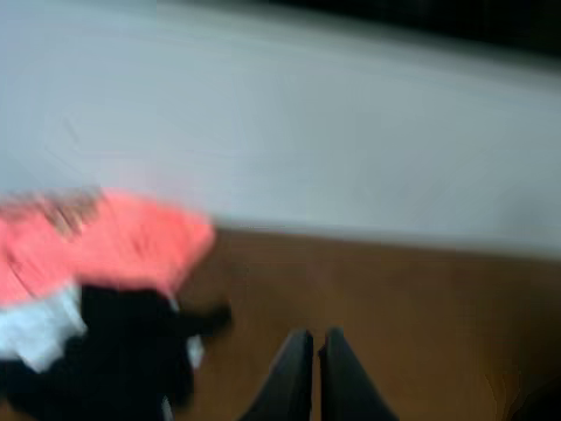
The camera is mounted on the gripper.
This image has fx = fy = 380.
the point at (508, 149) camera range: 63.0 cm
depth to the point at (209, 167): 65.6 cm
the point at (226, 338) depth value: 57.7 cm
